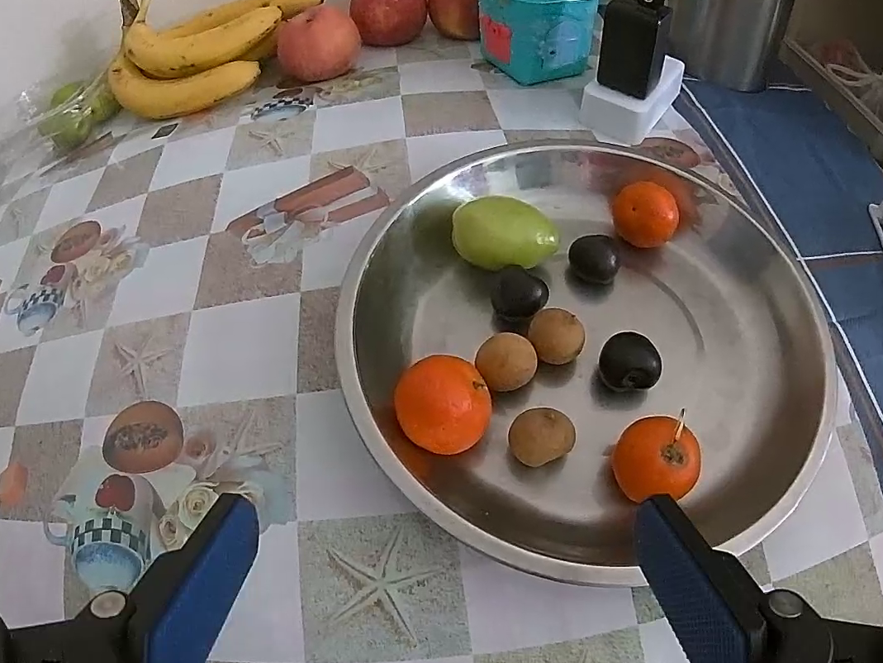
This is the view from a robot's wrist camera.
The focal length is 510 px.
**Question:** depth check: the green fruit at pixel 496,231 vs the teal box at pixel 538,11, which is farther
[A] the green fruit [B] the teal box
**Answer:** B

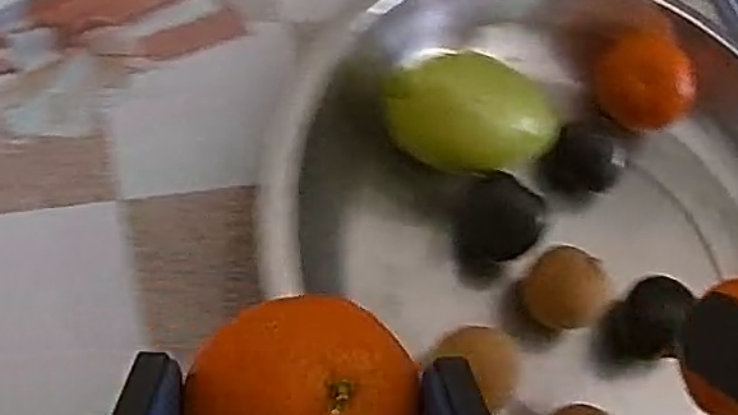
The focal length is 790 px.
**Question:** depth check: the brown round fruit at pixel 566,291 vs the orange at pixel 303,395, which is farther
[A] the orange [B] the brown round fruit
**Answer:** B

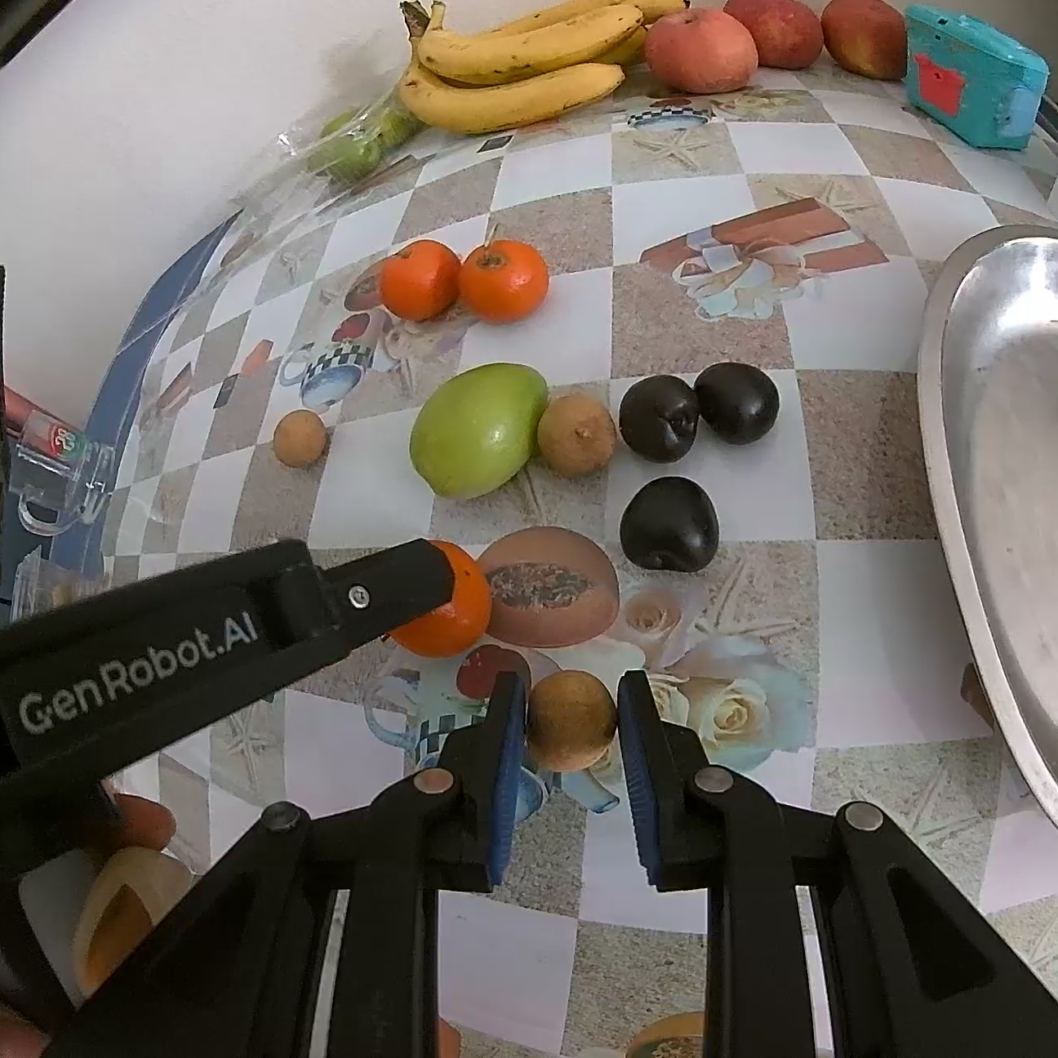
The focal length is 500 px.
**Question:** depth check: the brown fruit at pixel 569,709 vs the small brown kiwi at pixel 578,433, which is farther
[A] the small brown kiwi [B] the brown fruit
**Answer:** A

